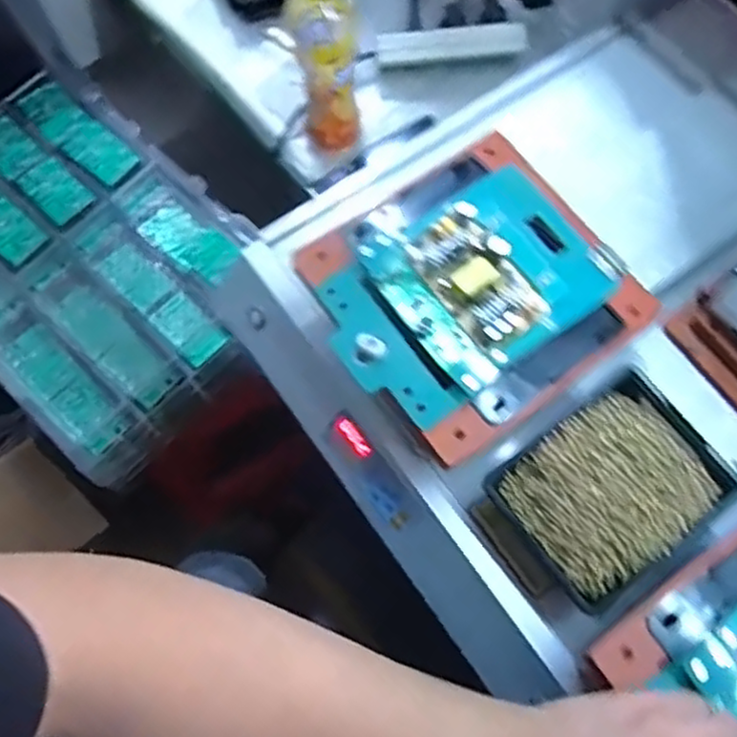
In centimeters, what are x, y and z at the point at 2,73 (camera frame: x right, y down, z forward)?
(-62.2, -50.2, 122.5)

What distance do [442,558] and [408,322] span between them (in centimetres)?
18.0

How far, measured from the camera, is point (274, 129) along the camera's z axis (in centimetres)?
82.6

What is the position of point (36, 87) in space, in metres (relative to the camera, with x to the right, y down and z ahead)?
(-0.479, -0.405, 1.039)

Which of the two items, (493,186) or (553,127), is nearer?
(493,186)

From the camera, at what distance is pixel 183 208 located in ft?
3.270

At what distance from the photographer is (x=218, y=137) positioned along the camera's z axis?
1.180 meters

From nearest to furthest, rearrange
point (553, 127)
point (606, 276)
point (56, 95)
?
point (606, 276)
point (553, 127)
point (56, 95)

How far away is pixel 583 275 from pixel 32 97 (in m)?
0.885

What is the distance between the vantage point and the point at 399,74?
865mm

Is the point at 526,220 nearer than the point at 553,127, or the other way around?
the point at 526,220

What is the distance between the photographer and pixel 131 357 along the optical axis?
35.78 inches

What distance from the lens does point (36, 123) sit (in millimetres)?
1039

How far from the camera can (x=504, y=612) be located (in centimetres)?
50.7

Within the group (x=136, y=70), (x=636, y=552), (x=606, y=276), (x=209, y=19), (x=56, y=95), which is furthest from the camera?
(x=136, y=70)

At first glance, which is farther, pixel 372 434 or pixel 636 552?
pixel 372 434

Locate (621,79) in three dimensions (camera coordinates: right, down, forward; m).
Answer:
(0.228, -0.261, 0.646)

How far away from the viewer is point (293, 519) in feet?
4.514

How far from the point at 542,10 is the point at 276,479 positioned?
0.907 meters

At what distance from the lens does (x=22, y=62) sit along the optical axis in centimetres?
123.1

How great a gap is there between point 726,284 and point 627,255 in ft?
0.251

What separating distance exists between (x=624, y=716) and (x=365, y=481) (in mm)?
257

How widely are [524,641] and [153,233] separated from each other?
745mm
